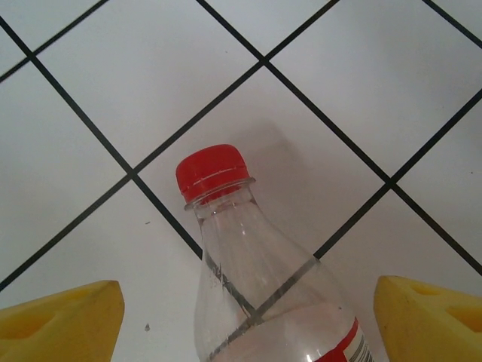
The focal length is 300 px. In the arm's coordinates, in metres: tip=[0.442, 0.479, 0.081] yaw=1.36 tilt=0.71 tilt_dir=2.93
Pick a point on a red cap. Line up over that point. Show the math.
Red cap: pixel (215, 166)
Going straight down, the gripper lands at: (246, 281)
Gap right in the picture ≈ -0.011 m
Gap up in the picture ≈ 0.049 m
Picture right, in the arm's axes = (cos(yaw), sin(yaw)) = (cos(1.36), sin(1.36)) = (0.209, 0.978)
Picture up, in the arm's axes = (-sin(yaw), cos(yaw)) = (-0.978, 0.209)
Move = gap right × picture right + gap up × picture up = -0.011 × (0.209, 0.978) + 0.049 × (-0.978, 0.209) = (-0.050, -0.001) m
New position = tip + move = (0.442, 0.479) + (-0.050, -0.001) = (0.392, 0.478) m
Distance to move = √((-0.050)² + (-0.001)²) = 0.050 m
Lined up to begin with (within 0.02 m)? 0.050 ≥ 0.02, so no
